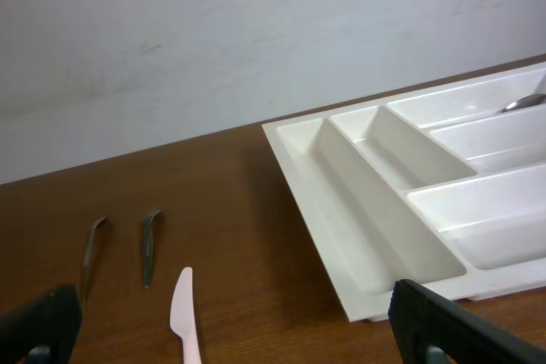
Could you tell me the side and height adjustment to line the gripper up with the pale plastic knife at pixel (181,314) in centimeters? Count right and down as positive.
-5.0, 16.1
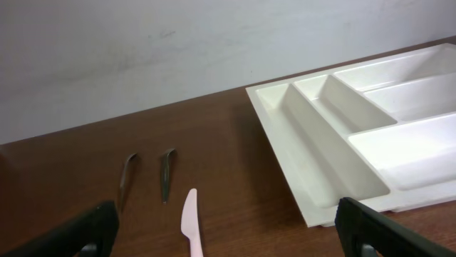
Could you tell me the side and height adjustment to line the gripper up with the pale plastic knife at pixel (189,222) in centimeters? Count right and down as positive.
-5.0, 16.1
